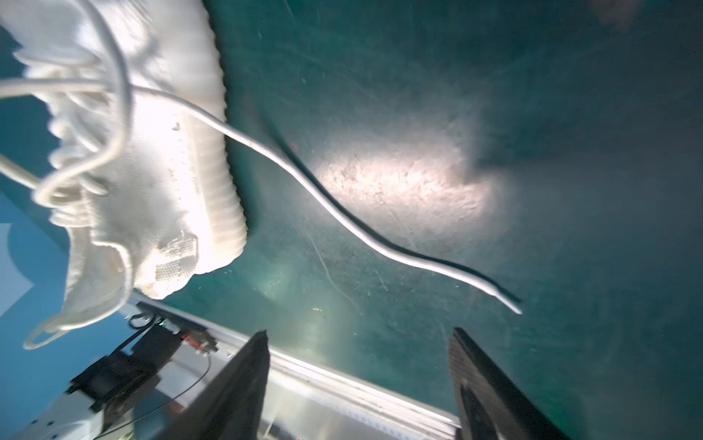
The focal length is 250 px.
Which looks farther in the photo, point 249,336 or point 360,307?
point 249,336

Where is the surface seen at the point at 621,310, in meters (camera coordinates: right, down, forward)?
(0.134, 0.052, 0.125)

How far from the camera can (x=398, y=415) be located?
1.049 ft

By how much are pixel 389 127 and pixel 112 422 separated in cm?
56.9

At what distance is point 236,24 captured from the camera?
4.56 inches

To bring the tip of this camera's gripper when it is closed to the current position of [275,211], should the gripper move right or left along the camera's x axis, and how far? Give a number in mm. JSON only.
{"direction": "left", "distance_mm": 58}

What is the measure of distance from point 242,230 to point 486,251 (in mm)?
166

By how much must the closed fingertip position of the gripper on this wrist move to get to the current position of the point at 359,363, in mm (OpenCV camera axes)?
(6, 120, 184)

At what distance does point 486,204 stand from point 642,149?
0.053 m

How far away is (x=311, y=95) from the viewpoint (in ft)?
0.399

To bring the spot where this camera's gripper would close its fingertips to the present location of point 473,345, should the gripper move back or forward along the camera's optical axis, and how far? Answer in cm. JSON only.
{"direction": "back", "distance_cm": 1.7}

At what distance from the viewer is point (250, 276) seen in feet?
0.839

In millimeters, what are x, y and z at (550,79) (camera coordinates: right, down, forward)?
(68, -40, 86)

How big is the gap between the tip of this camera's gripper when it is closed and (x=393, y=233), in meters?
0.070

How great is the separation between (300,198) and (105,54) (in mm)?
108

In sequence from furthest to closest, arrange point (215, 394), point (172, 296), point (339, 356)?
1. point (172, 296)
2. point (339, 356)
3. point (215, 394)

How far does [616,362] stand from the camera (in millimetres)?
144

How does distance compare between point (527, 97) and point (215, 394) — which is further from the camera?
point (527, 97)

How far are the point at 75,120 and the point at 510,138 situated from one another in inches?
7.57

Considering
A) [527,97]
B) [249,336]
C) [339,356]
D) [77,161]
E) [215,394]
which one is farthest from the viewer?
[249,336]

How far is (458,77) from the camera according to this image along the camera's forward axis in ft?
0.313

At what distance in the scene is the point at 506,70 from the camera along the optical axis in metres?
0.089

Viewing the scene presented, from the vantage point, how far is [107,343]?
25.15 inches

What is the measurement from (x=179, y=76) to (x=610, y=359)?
0.892 ft

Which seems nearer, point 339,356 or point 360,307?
point 360,307

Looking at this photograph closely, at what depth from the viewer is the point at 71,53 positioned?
4.20 inches

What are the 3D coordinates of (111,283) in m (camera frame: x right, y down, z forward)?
(-0.140, 0.044, 0.141)
